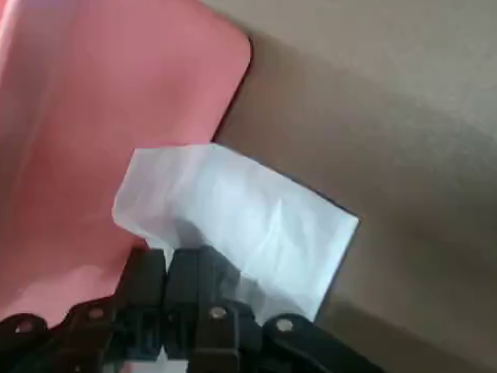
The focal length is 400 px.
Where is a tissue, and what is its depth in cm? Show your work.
Location: (246, 217)
Opposite edges: (126, 172), (330, 281)
Apparent span = sqrt((330 - 126)^2 + (281 - 172)^2) = 231 px
Real span: about 8.3 cm
Distance = focal length * real span / apparent span = 400 * 8.3 / 231 = 14.4 cm
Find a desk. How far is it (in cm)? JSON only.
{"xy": [397, 36], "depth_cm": 13.2}
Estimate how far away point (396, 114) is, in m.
0.131
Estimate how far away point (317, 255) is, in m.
0.144
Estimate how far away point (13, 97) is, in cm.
9.4
